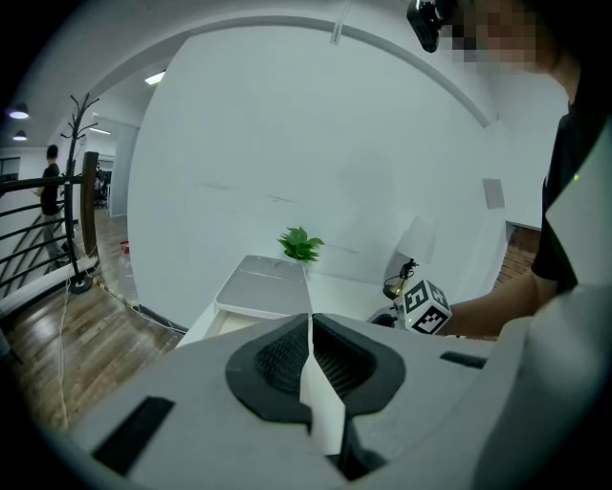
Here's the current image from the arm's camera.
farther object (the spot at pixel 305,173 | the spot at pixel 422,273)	the spot at pixel 422,273
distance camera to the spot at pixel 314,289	0.539 meters
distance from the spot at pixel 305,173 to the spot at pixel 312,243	0.297 meters
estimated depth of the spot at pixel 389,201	0.614 meters
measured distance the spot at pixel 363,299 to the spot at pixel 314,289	0.215 meters
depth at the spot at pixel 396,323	0.254 meters
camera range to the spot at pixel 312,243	0.537 meters
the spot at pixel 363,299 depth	0.554 meters
